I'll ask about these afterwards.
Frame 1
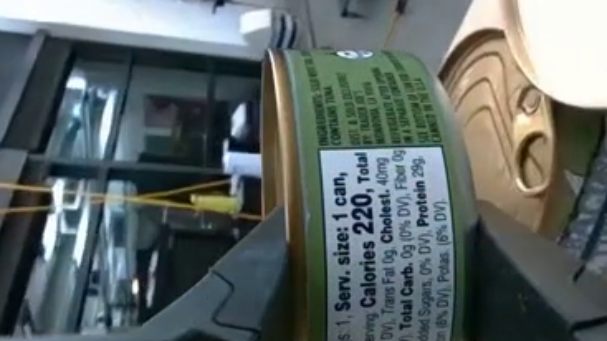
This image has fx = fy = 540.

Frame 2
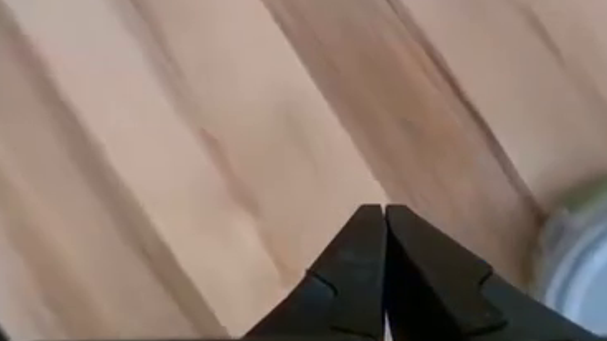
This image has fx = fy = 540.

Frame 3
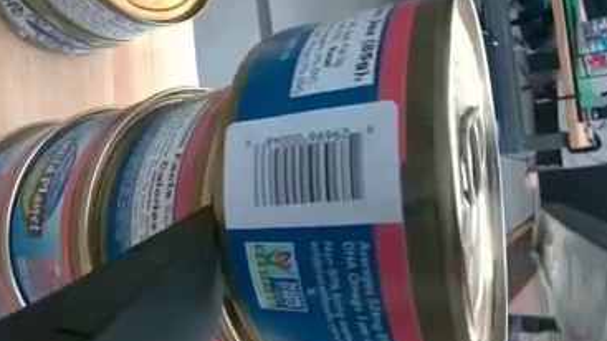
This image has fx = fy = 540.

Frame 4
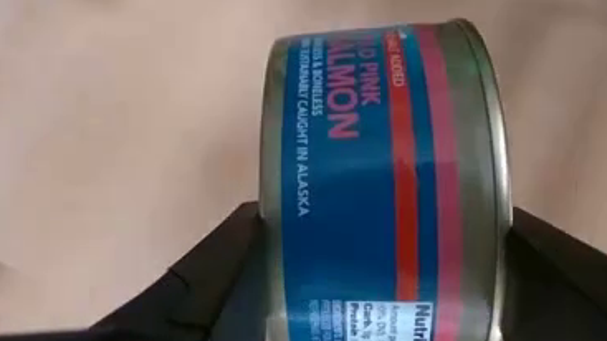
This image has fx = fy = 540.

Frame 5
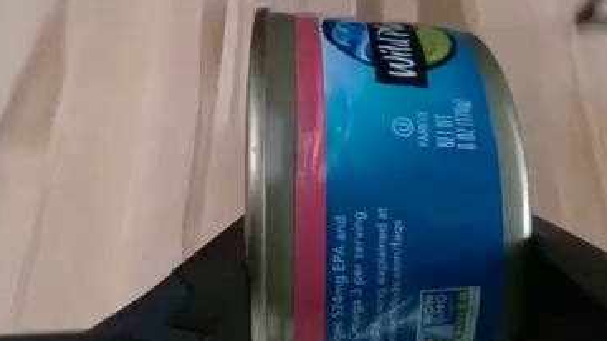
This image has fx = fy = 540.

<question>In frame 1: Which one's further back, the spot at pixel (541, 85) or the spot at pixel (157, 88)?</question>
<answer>the spot at pixel (157, 88)</answer>
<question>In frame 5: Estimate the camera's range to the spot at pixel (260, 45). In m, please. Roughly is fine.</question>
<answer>0.1 meters</answer>
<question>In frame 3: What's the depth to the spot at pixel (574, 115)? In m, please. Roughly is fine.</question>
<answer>2.5 meters</answer>
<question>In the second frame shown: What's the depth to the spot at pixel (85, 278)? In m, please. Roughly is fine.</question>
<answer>0.2 meters</answer>
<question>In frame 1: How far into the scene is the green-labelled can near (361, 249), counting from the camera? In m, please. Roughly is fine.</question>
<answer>0.1 meters</answer>
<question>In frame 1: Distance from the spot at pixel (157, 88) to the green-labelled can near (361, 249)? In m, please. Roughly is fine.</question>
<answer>4.6 meters</answer>
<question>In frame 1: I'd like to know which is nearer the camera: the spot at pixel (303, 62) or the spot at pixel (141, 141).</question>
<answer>the spot at pixel (303, 62)</answer>
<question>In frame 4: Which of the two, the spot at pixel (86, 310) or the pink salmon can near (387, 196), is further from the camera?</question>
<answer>the spot at pixel (86, 310)</answer>
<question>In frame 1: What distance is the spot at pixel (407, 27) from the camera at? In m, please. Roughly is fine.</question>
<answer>2.8 meters</answer>
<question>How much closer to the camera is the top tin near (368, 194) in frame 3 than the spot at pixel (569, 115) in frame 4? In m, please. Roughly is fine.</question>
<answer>0.2 meters</answer>
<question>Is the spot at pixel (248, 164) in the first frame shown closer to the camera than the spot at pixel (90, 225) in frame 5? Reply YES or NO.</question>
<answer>NO</answer>
